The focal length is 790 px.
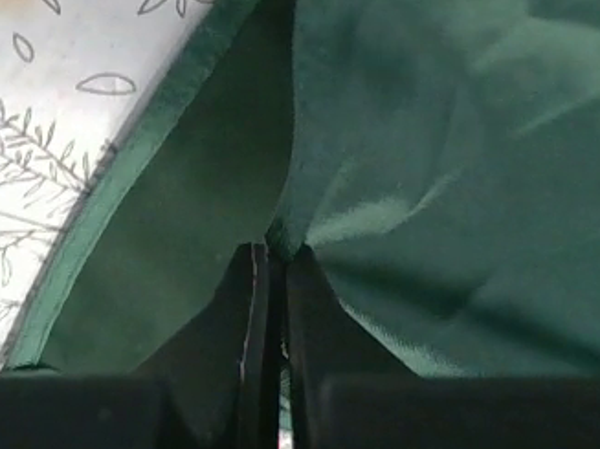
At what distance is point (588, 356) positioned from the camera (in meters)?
0.210

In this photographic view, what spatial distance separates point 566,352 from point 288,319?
0.125 metres

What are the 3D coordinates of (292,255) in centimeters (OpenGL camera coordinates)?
(-0.1, -0.5, -13.5)

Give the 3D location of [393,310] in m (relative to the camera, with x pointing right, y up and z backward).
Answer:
(0.022, -0.020, -0.188)

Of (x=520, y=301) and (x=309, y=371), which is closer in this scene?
(x=309, y=371)

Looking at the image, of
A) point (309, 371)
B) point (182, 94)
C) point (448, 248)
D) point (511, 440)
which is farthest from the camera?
point (448, 248)

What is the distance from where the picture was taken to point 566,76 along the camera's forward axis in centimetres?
17.7

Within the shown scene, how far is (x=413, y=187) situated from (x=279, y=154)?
0.102ft

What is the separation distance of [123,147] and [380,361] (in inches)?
3.79

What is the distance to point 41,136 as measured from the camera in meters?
0.160

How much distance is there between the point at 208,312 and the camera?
10.5 cm

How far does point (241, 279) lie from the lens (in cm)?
12.0

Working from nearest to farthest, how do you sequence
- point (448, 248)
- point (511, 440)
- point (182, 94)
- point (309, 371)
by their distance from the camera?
1. point (511, 440)
2. point (309, 371)
3. point (182, 94)
4. point (448, 248)

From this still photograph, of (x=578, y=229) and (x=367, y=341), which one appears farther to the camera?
(x=578, y=229)

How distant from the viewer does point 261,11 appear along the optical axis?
15.8 centimetres

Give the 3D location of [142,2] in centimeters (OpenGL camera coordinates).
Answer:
(-3.1, 4.3, -14.9)

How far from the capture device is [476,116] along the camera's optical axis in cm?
17.4

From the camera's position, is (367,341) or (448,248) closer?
(367,341)

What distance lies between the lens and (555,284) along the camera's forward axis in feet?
0.646

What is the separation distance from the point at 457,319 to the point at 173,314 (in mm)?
68

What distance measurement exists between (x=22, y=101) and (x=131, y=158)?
1.04 inches

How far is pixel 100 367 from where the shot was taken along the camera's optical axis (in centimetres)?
19.8

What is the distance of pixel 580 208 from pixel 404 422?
16.9 cm
